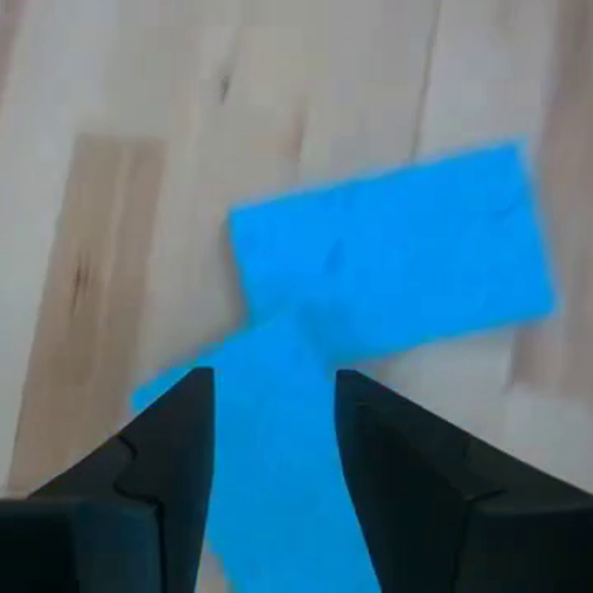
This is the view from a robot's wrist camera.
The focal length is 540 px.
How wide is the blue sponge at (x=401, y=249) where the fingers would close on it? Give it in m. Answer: 0.070
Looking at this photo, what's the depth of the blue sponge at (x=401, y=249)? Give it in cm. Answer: 21.8
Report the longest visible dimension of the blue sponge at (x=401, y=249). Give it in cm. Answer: 11.9
